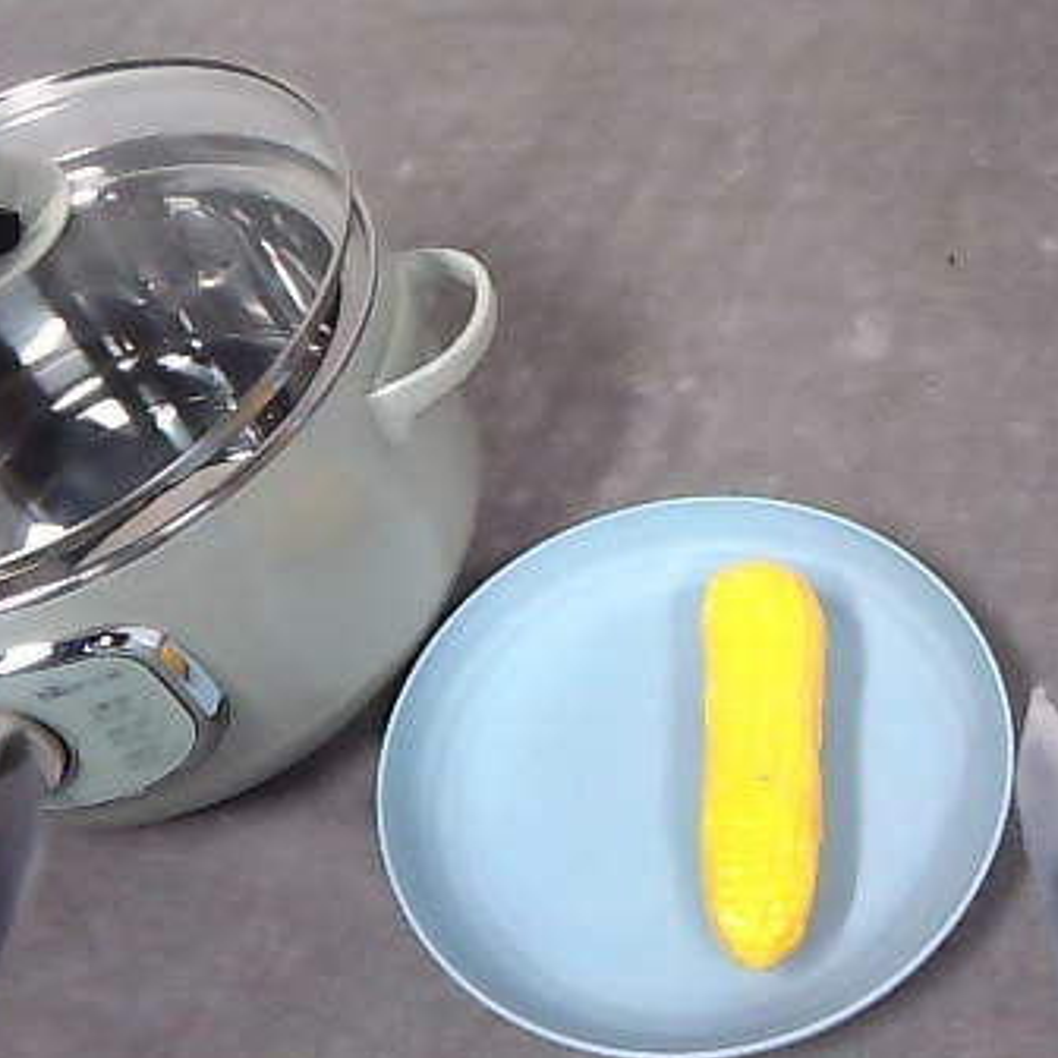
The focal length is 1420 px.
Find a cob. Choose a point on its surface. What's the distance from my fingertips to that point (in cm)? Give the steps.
Where the fingertips would meet: at (540, 766), depth ≈ 13.4 cm
Cob: at (766, 757), depth ≈ 41.5 cm
Ahead = object depth - fingertip depth = 41.5 - 13.4 = 28.1 cm
Right of the fingertips ≈ 6.6 cm
Down from the fingertips ≈ 5.2 cm
Distance = √(ahead² + right² + down²) = √(28.1² + 6.6² + 5.2²) = 29.3 cm
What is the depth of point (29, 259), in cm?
45.2
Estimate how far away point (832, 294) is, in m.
0.591
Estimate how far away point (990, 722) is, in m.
0.431
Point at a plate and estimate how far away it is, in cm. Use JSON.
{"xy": [549, 817], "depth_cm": 45.6}
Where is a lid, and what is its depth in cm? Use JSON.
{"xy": [143, 344], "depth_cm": 55.9}
